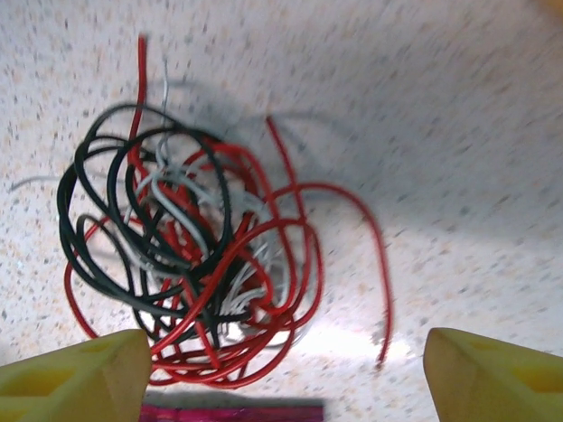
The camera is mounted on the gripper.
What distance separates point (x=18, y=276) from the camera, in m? 0.213 meters
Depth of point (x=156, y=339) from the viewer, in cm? 17.9 centimeters
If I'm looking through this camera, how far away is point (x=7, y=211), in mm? 210 millimeters
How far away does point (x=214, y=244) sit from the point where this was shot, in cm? 15.9 centimeters
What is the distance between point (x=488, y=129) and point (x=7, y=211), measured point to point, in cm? 26.5 centimeters
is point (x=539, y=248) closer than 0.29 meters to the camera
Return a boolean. True
